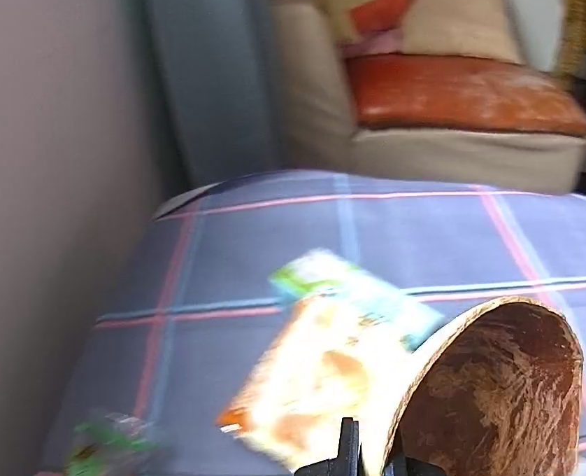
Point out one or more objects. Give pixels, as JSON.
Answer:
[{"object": "green clear wrapper", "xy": [98, 472]}]

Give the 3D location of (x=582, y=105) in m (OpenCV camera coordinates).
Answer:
(1.049, -0.567, 1.316)

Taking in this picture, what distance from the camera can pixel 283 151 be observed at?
3.240ft

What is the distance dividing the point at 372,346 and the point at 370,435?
4.97 inches

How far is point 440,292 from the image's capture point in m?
0.346

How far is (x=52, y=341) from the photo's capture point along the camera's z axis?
0.443 m

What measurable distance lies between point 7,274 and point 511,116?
1054 millimetres

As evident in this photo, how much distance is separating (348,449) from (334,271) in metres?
0.236

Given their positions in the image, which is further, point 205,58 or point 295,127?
point 295,127

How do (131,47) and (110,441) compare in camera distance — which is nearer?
(110,441)

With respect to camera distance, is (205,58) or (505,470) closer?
(505,470)

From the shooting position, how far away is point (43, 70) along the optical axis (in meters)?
0.436

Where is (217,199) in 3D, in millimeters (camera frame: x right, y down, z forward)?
(-90, -48, 510)

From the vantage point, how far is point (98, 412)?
0.272m

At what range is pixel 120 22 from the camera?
2.002 feet

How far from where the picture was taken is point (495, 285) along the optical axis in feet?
1.130

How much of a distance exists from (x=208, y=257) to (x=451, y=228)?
0.804ft

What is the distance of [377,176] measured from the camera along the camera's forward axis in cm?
107.1
